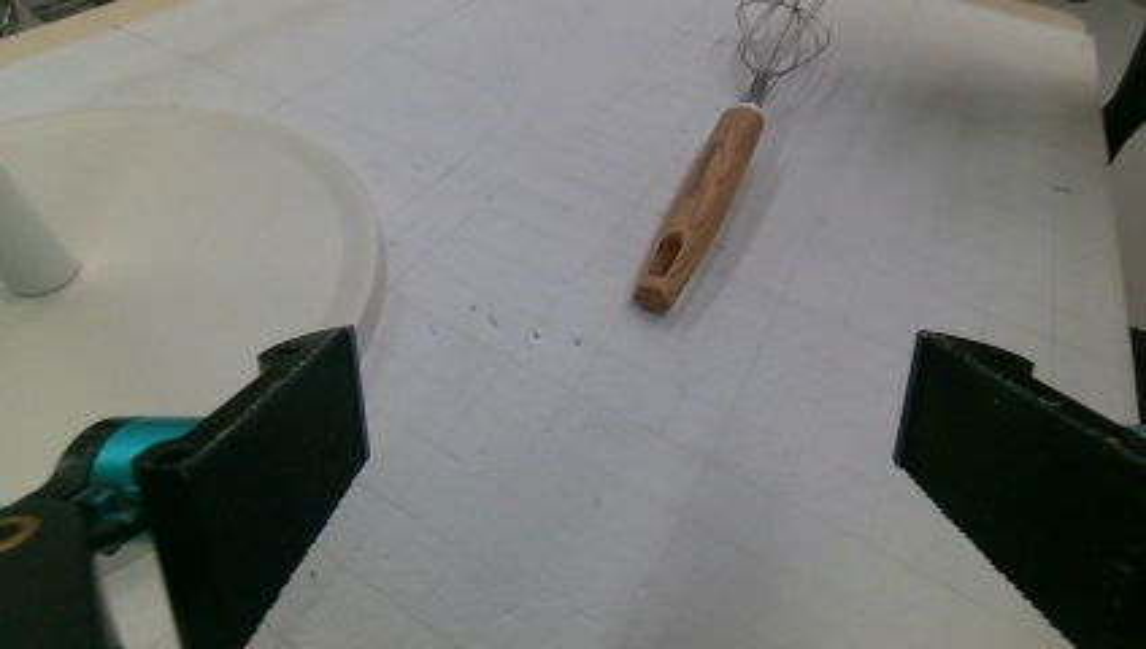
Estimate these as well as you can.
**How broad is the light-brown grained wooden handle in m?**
0.019 metres

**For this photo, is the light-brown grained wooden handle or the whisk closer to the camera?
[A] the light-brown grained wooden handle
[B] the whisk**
[A] the light-brown grained wooden handle

